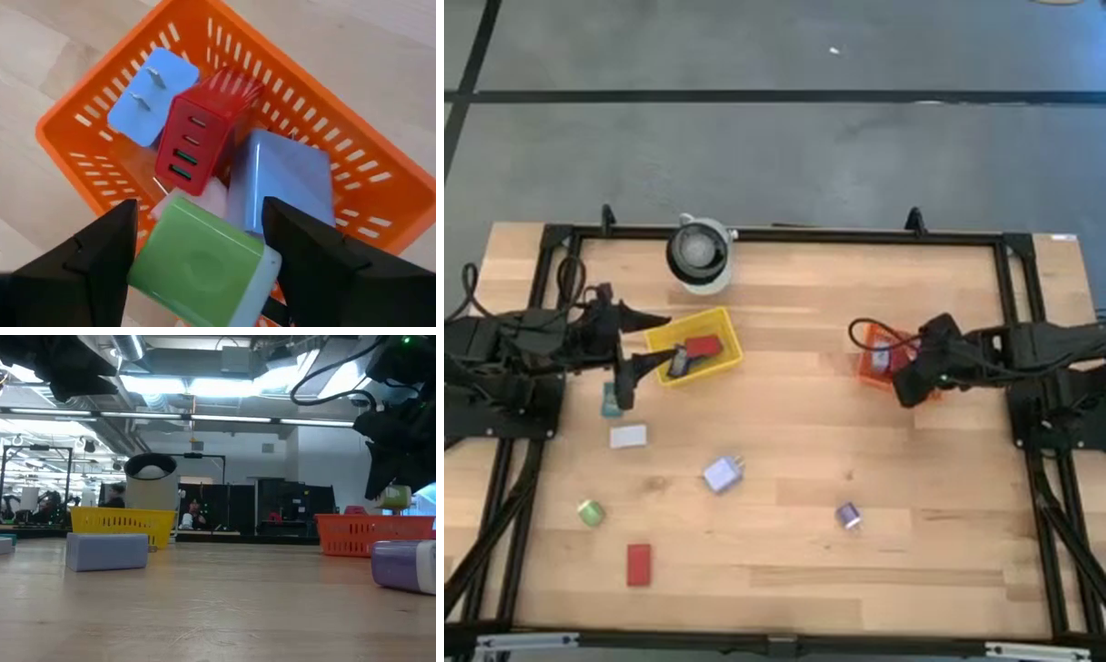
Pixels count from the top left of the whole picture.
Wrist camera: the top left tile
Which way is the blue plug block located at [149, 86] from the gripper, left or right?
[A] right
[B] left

[B]

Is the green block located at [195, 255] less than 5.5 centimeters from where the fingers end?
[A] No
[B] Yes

[B]

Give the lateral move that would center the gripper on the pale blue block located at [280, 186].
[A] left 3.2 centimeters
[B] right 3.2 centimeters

[B]

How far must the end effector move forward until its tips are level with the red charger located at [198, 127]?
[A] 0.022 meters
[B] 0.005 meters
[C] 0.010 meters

[A]

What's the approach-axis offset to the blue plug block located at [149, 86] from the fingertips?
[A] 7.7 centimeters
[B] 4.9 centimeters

[B]

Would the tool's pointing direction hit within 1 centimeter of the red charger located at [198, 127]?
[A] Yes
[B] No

[B]

